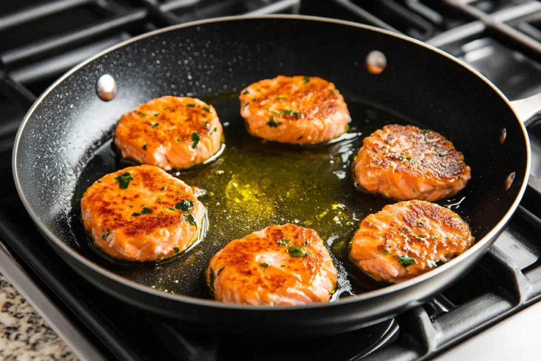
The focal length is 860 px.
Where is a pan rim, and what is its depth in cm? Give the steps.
Position in the image: (227, 306)
Edge pixels: (15, 177), (526, 184)
Size in pixels = sqrt((526 - 15)^2 + (184 - 177)^2) = 511 px
Actual size: about 25.9 cm
Distance from the camera = focal length * actual size / size in pixels = 860 * 25.9 / 511 = 43.6 cm
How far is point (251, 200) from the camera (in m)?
0.553
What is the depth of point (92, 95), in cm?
59.7
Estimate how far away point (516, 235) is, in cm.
52.0
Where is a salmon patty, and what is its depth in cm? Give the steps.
Position in the image: (273, 269)
Edge pixels: (206, 273), (333, 264)
Size in pixels = sqrt((333 - 206)^2 + (273 - 264)^2) = 127 px
Actual size: about 7.1 cm
Distance from the camera = focal length * actual size / size in pixels = 860 * 7.1 / 127 = 48.1 cm
